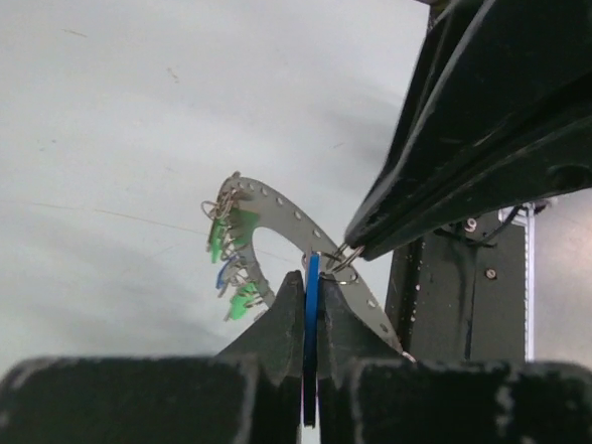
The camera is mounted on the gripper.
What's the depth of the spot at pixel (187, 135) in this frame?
0.451 m, roughly.
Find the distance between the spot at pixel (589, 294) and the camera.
Somewhere near 0.451 m.
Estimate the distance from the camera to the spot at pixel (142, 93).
Estimated at 0.463 m.
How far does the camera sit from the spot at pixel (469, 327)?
It's about 0.412 m away.
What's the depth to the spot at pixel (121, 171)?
Close to 0.422 m.
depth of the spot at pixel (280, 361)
That's 0.074 m.
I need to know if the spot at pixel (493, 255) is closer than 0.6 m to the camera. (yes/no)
Yes
